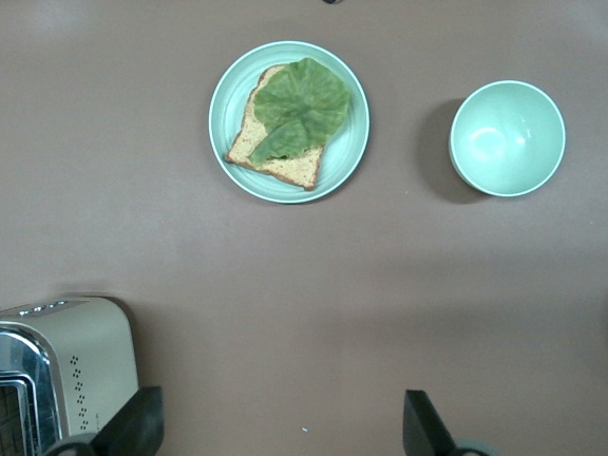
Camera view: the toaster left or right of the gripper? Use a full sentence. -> With respect to the fingers, the toaster is located on the left.
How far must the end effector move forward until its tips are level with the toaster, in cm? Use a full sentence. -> Counting only the direction the gripper points, the toaster is ahead of the jaw tips by 19.9cm.
